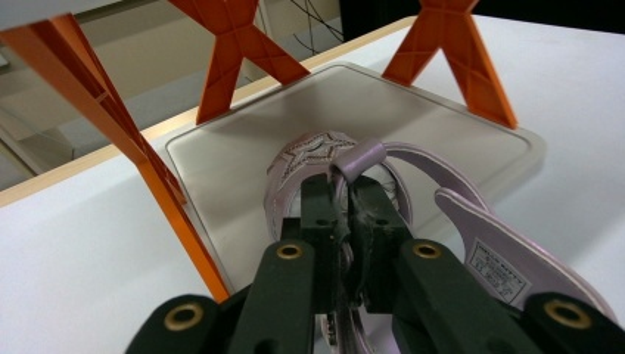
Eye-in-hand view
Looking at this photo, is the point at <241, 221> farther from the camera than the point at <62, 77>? yes
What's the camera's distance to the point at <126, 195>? 29 centimetres
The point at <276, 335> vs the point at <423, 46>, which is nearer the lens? the point at <276, 335>
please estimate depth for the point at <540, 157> 21 centimetres
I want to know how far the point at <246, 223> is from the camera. 22 centimetres
